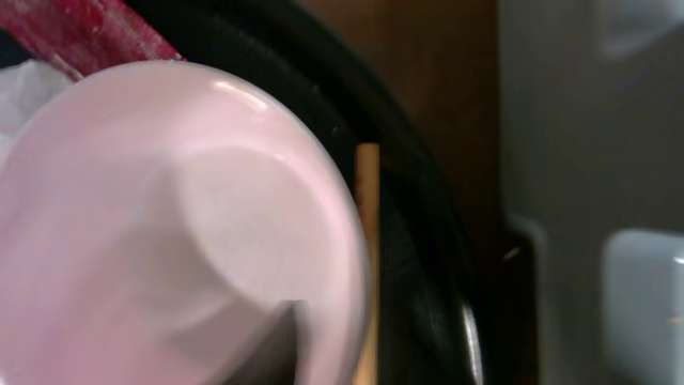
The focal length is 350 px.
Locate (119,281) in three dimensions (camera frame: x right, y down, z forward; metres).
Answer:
(-0.094, 0.039, 0.147)

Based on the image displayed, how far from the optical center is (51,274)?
0.463 ft

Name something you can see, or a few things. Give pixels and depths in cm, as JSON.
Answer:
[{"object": "bowl", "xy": [160, 224], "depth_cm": 15.0}]

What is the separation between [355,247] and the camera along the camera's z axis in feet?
0.454

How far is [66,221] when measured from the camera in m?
0.144

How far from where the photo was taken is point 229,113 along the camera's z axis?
0.142 metres

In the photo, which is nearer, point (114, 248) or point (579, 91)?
point (579, 91)

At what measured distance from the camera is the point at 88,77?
140mm

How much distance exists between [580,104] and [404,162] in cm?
6.8

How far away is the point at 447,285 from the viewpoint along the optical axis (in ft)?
0.423

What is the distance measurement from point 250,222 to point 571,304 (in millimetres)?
127

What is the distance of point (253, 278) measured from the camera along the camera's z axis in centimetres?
14.6

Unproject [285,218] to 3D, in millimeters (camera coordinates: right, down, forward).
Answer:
(-22, 11, 144)

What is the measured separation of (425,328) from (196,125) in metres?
0.123

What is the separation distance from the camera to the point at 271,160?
0.143 m

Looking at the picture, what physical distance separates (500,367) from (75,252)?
0.177 meters
